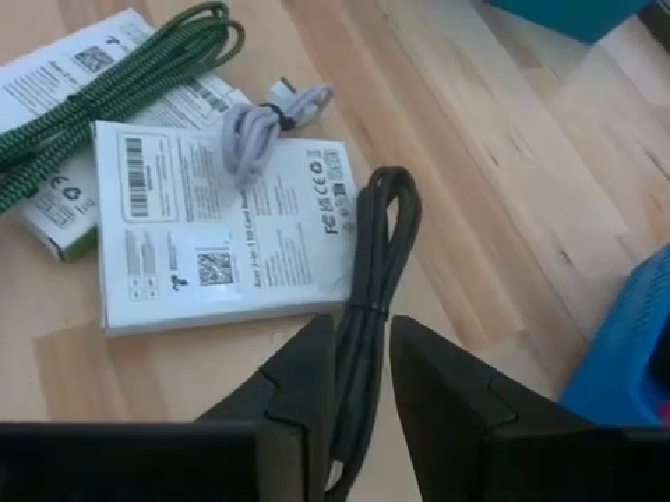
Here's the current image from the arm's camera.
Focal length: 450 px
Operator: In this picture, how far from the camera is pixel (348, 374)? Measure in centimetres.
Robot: 17.1 cm.
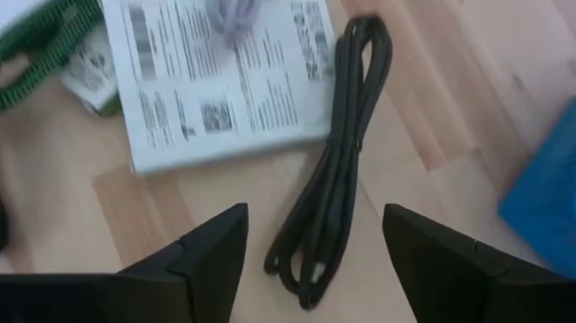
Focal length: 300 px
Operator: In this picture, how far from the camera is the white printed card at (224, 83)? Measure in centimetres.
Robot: 14.6 cm.
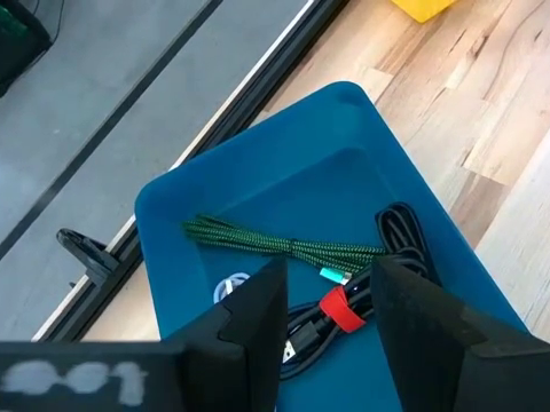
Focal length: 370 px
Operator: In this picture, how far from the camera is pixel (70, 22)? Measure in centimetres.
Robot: 227.7 cm.
